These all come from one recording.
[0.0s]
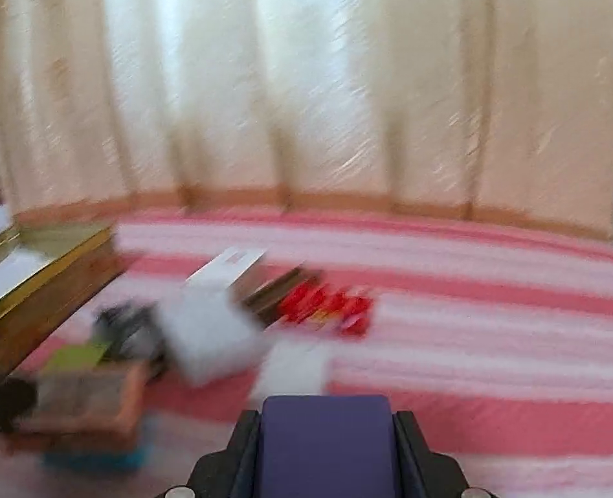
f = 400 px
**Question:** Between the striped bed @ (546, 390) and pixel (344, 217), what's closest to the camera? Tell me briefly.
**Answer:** Should be the striped bed @ (546, 390).

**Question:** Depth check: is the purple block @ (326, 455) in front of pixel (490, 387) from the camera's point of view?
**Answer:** Yes.

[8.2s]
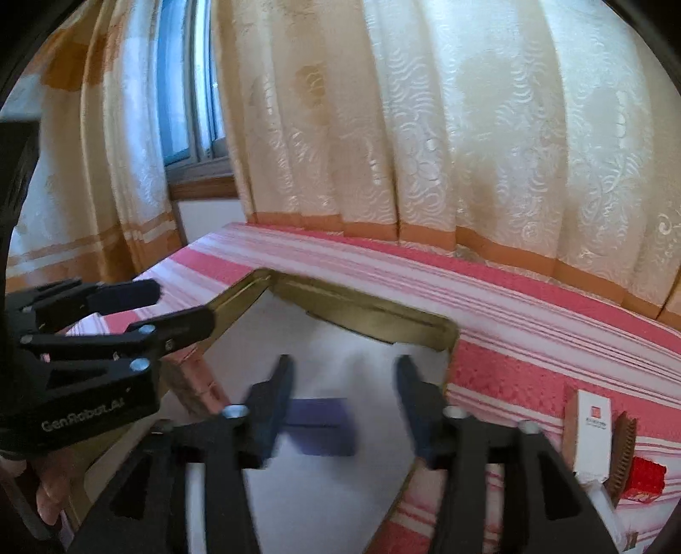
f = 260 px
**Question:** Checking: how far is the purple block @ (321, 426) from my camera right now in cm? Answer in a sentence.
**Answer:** The purple block @ (321, 426) sits about 12.6 cm away.

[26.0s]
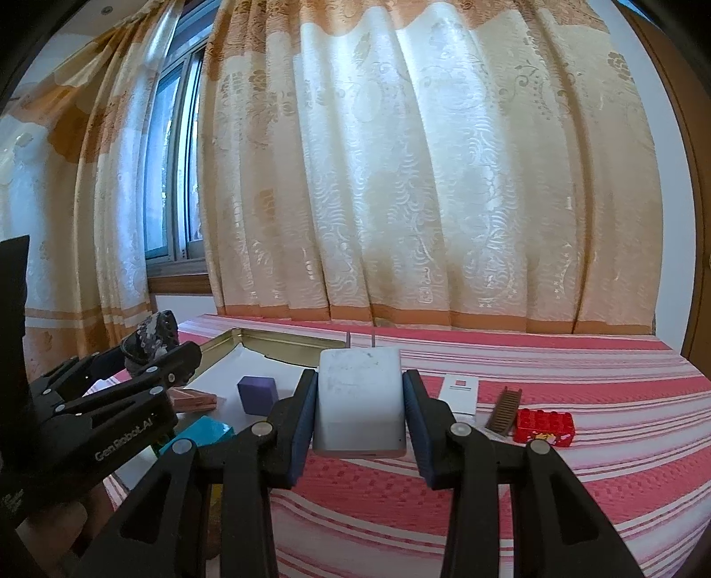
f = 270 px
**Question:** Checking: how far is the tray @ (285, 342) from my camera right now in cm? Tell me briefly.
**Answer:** Around 37.7 cm.

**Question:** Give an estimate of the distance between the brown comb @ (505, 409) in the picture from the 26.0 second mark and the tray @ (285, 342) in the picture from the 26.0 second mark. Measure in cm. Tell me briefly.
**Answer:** About 29.6 cm apart.

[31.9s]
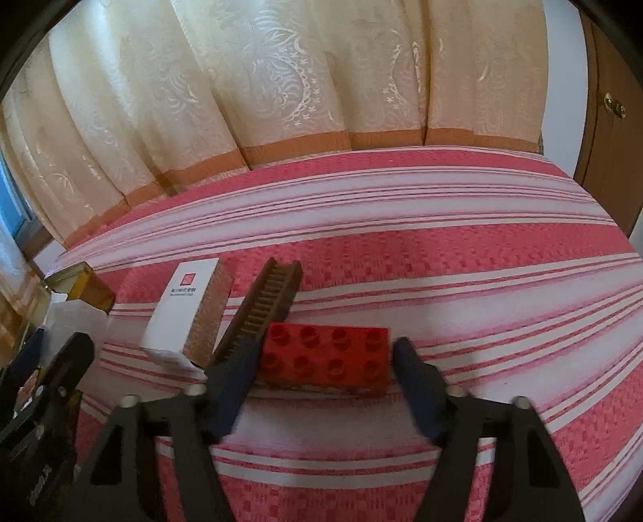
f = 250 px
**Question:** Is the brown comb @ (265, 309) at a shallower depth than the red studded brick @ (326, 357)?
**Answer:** No.

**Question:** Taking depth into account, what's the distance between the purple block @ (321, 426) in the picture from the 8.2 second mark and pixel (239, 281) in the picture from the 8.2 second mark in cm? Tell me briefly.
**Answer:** Estimated: 16.2 cm.

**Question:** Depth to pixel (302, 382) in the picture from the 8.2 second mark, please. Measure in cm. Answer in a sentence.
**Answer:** It's 19.6 cm away.

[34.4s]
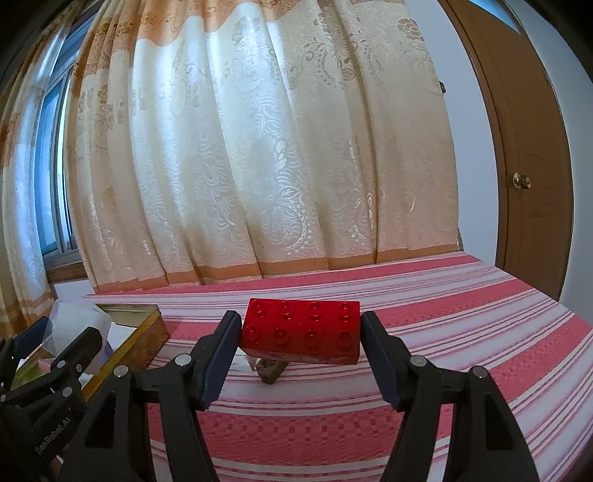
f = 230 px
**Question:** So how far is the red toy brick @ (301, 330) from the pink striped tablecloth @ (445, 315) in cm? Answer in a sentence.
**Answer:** They're about 27.4 cm apart.

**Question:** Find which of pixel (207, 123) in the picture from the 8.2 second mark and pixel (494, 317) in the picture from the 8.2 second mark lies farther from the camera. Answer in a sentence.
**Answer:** Pixel (207, 123) in the picture from the 8.2 second mark is further.

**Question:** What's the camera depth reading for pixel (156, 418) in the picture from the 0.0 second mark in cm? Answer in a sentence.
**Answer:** I'd estimate 19.6 cm.

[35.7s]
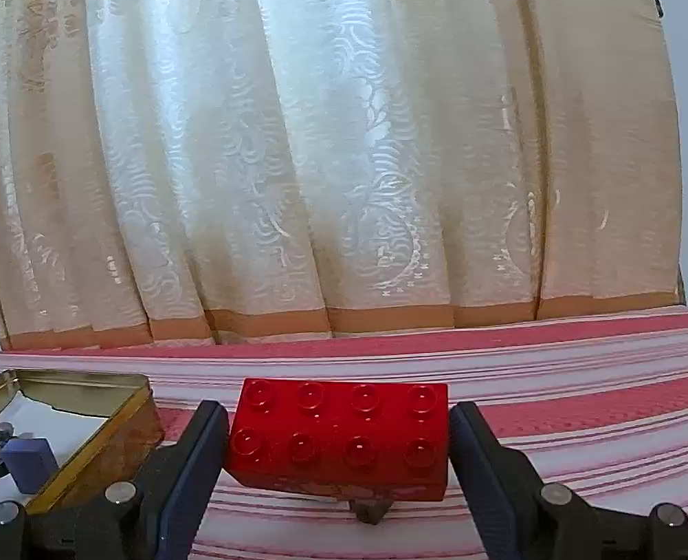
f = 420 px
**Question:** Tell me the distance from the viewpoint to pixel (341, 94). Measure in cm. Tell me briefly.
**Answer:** Somewhere near 44.3 cm.

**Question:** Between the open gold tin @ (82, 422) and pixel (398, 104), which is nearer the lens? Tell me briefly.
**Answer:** Should be the open gold tin @ (82, 422).

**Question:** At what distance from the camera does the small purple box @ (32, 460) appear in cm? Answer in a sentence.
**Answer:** It's roughly 21.3 cm from the lens.

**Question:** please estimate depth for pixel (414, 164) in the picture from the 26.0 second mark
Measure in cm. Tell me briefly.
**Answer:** 41.6 cm from the camera.

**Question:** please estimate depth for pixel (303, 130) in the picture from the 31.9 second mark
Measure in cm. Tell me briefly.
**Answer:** 29.2 cm from the camera.

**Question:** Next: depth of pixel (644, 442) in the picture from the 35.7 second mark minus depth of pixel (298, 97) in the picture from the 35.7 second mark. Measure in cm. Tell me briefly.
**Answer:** Around -21.8 cm, I think.

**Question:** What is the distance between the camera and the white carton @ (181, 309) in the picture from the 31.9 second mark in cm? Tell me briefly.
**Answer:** Roughly 13.7 cm from the viewpoint.

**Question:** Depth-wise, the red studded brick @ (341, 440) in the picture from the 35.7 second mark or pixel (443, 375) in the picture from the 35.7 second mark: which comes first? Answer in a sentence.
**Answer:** The red studded brick @ (341, 440) in the picture from the 35.7 second mark is closer to the camera.

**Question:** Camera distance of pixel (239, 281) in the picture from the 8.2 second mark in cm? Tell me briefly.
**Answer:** About 23.5 cm from the camera.

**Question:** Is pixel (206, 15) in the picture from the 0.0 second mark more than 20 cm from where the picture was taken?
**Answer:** Yes.

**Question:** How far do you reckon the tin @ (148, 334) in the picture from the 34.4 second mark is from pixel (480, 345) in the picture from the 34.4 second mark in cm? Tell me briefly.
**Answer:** 43.3 cm

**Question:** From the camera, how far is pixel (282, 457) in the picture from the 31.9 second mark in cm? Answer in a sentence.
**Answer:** Its depth is about 9.7 cm.

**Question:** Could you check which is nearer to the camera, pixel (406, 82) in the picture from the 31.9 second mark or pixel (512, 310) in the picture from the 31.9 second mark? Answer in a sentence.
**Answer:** Pixel (512, 310) in the picture from the 31.9 second mark is closer.

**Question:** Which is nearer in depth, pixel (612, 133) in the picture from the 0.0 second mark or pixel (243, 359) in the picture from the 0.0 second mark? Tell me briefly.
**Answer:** Pixel (243, 359) in the picture from the 0.0 second mark.

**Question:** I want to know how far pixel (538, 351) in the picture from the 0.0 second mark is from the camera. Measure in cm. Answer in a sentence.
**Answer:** It's roughly 25.1 cm from the lens.

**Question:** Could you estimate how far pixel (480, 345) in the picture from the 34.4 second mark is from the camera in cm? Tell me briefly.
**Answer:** Maybe 19.5 cm.

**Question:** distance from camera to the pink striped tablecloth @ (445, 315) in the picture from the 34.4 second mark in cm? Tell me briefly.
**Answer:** 27.3 cm from the camera.

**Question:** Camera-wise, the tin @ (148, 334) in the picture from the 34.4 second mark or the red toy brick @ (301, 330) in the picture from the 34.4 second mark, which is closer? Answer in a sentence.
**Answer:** I'd say the red toy brick.

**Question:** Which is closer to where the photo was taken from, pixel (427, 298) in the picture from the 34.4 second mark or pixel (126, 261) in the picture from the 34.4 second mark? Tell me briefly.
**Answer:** Pixel (427, 298) in the picture from the 34.4 second mark.

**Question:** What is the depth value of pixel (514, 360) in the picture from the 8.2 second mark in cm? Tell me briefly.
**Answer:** Looks like 20.1 cm.

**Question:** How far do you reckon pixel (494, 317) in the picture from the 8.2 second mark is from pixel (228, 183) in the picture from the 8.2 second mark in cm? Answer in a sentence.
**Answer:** My estimate is 63.2 cm.

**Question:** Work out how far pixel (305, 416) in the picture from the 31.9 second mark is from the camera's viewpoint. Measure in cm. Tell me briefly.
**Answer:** Depth: 11.1 cm.

